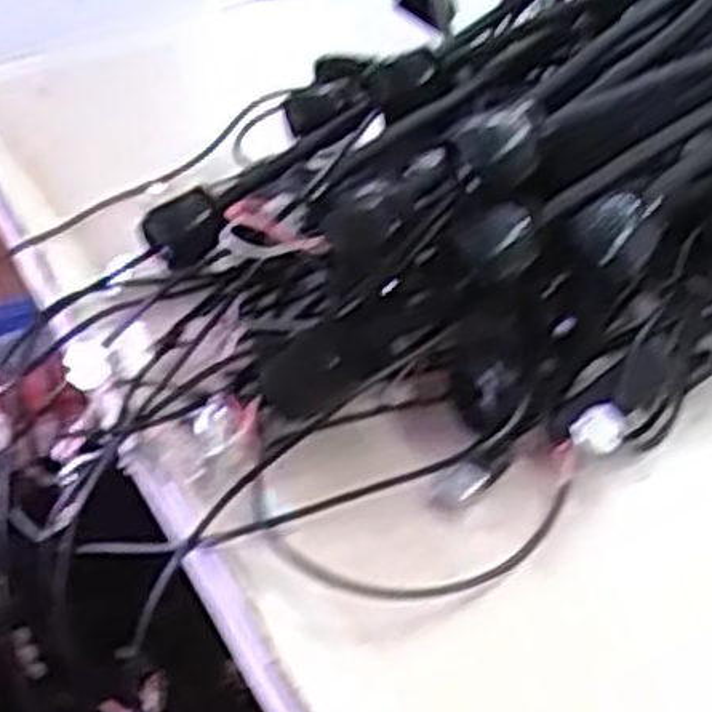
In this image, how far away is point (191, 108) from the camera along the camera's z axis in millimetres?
675

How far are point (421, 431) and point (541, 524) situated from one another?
5.1cm

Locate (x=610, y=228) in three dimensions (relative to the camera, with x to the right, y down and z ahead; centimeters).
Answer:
(8.2, -4.1, 37.1)

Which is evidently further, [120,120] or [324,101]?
[120,120]

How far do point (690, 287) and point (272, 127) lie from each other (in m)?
0.216

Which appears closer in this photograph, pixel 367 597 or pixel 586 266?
pixel 367 597

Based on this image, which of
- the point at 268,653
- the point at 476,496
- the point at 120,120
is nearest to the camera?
the point at 268,653

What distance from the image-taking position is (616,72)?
0.412m

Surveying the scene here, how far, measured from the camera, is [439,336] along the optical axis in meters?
0.384

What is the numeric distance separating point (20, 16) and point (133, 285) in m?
0.398

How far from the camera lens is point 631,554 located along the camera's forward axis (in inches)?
13.77

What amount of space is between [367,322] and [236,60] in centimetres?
34.0

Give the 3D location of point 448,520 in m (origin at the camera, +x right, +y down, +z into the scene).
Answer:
(0.029, 0.051, 0.363)

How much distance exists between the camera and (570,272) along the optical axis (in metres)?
0.388

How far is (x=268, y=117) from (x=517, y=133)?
169mm

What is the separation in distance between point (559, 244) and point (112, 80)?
1.121ft

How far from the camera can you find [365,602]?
33.4 centimetres

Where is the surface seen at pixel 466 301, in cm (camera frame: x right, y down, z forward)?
(3.7, -1.8, 38.2)

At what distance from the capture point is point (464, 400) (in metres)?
0.387

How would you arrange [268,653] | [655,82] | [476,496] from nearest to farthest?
[268,653] → [476,496] → [655,82]

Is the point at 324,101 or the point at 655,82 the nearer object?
the point at 655,82

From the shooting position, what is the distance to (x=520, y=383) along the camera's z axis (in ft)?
1.254

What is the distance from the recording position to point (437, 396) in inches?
15.38
